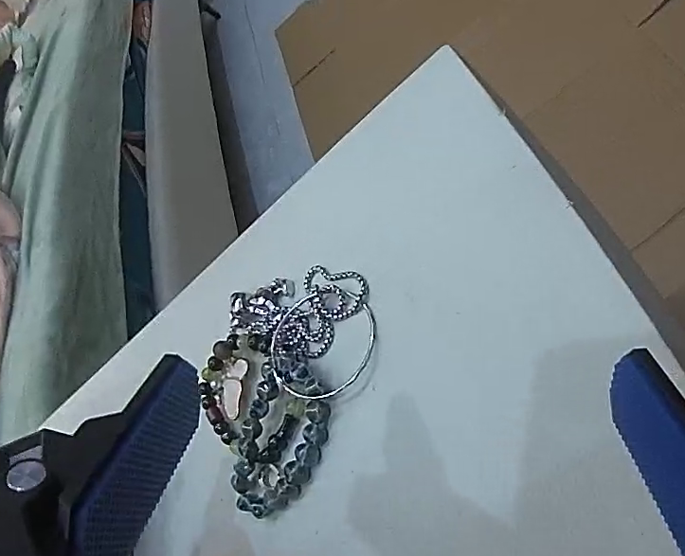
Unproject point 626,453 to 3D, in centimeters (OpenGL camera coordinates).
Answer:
(8.5, -5.7, -16.0)

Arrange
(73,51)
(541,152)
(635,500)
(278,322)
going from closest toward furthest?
(635,500) → (541,152) → (278,322) → (73,51)

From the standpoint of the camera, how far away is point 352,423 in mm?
239

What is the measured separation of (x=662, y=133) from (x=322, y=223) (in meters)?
0.542

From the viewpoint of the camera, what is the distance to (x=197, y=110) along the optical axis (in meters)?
1.086

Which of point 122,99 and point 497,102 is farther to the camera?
point 122,99

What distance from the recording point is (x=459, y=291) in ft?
0.725

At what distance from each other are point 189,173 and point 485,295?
802mm

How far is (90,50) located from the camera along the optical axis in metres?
0.890

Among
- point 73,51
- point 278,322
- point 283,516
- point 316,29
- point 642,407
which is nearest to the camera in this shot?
point 642,407

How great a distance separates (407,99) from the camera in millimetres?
272

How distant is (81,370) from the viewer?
54.1cm

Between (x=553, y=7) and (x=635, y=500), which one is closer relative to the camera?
(x=635, y=500)

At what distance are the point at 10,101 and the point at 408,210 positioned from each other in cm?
92.4

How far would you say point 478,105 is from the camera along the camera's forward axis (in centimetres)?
24.0

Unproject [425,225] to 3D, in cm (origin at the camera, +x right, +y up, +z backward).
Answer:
(3.5, 2.2, -24.2)

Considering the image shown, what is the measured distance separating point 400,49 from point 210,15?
0.823 metres

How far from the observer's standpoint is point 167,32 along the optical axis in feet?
3.866

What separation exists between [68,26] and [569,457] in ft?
3.704

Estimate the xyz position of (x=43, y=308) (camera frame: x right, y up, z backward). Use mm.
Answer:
(-318, -41, -561)

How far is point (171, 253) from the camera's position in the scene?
0.769 metres

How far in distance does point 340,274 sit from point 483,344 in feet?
0.275

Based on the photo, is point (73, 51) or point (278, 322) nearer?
point (278, 322)
